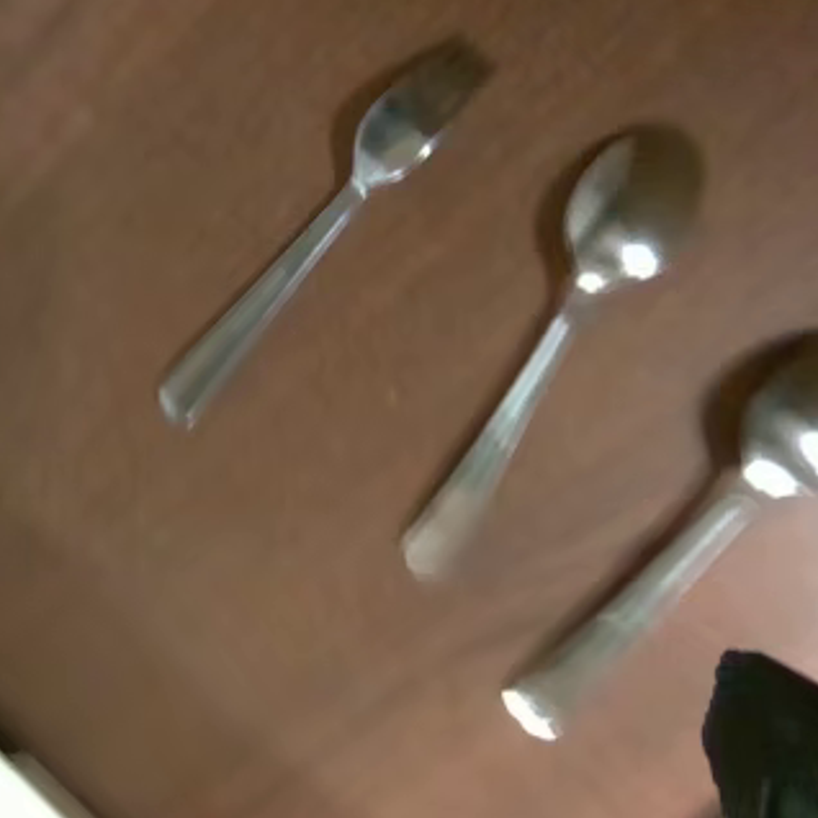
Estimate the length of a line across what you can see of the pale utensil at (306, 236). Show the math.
True size ≈ 18.4 cm
Opposite edges: (161, 402), (470, 50)
Size in pixels = √((470 - 161)² + (402 - 50)²) = 468 px
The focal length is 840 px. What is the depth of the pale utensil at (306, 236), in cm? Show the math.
Distance = focal length · true size / size in pixels = 840 · 18.4 / 468 = 33.0 cm
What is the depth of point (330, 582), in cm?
33.5
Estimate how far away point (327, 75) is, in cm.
32.9
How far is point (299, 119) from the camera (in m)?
0.332
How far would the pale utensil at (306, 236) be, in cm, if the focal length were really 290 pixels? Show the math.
Distance = focal length · true size / size in pixels = 290 · 18.4 / 468 = 11.4 cm
